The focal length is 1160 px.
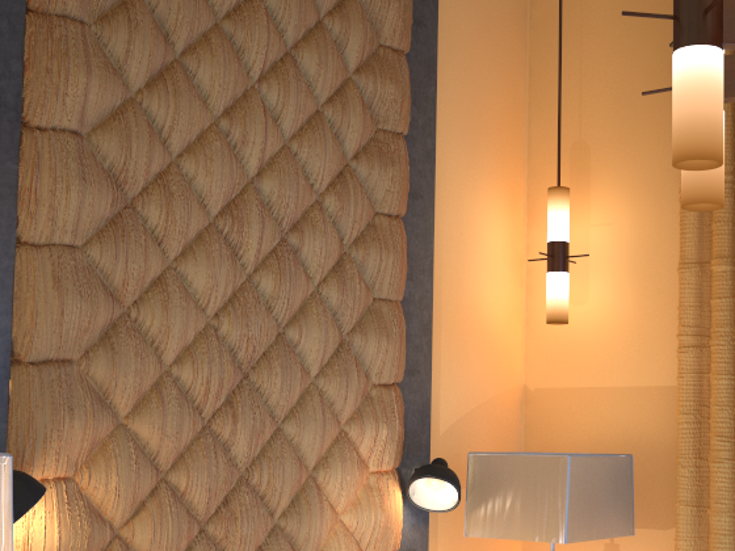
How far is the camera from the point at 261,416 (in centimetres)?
348

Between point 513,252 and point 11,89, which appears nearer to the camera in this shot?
point 11,89

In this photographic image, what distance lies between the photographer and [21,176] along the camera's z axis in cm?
298

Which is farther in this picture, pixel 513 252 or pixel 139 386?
pixel 513 252

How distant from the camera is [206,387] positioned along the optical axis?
10.9 ft

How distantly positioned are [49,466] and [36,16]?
112 cm

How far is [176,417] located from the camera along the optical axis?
10.6ft

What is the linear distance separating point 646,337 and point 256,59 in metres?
1.86

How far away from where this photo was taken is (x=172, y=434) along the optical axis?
10.5 feet

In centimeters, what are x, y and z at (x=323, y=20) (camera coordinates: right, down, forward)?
(-14, -82, 388)

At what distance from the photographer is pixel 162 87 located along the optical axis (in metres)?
3.31

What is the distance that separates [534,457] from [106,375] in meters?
1.53

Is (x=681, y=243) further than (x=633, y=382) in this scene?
No

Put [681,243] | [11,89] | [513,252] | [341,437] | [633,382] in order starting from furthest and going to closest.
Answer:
[513,252]
[633,382]
[681,243]
[341,437]
[11,89]

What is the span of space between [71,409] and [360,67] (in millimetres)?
1630

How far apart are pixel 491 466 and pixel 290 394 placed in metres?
0.84

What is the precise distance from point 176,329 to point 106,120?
1.92ft

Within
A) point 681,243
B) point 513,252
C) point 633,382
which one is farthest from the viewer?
point 513,252

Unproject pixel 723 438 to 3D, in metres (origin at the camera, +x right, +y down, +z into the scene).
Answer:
(1.24, 0.57, 3.95)

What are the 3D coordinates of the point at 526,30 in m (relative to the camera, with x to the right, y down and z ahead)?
(0.68, -1.03, 4.97)

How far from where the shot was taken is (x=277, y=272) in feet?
11.7

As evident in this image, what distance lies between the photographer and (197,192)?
3397 millimetres

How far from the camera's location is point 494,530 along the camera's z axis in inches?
155
